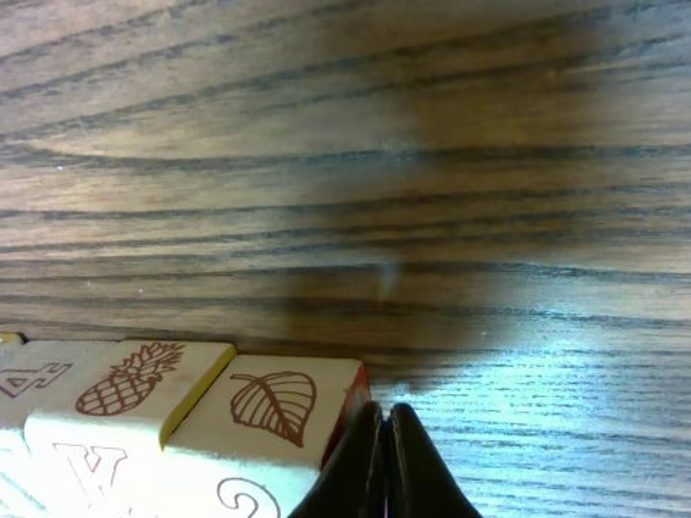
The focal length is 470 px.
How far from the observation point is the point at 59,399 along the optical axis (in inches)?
3.86

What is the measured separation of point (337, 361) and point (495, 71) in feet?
0.22

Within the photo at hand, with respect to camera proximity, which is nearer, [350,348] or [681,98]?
[681,98]

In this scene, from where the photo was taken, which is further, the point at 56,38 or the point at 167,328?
the point at 167,328

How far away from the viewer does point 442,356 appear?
0.318 ft

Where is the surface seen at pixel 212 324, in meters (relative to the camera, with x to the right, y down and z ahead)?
(-0.030, 0.015, 0.110)

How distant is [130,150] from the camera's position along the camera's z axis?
9.6 cm

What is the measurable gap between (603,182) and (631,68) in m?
0.02

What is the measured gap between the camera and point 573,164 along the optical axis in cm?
7.5

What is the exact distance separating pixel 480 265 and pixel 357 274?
0.02m

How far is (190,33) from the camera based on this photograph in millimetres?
83

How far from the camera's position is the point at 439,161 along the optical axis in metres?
0.08

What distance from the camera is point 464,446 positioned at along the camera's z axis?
0.348 feet

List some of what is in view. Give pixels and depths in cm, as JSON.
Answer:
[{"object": "pineapple block", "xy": [121, 382], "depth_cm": 10.0}, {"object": "leaf block", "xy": [275, 410], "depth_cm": 8.9}]

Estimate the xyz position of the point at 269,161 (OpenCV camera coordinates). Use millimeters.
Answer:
(-14, -18, 89)

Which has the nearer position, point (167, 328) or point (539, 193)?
point (539, 193)

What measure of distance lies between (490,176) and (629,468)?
0.07m

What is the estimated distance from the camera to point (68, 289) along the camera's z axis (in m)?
0.12
